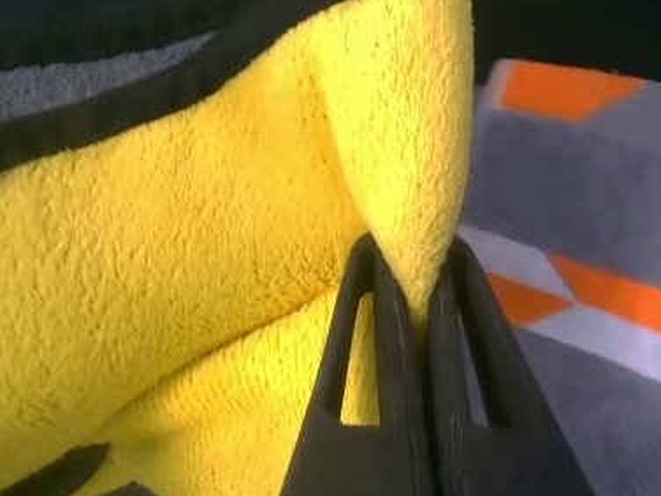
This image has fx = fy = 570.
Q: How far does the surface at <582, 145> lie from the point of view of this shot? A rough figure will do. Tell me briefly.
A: I'd estimate 218 millimeters.
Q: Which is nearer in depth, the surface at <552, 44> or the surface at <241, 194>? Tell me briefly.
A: Pretty sure it's the surface at <241, 194>.
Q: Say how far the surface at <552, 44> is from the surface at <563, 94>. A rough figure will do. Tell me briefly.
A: ~20 millimeters
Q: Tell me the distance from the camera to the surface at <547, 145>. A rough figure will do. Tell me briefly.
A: The depth is 222 millimeters.
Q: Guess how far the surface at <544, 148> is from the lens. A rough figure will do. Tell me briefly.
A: 222 millimeters, roughly.
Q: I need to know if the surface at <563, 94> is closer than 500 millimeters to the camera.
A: Yep
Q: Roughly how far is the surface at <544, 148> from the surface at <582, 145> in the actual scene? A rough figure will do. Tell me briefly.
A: Straight line: 15 millimeters.
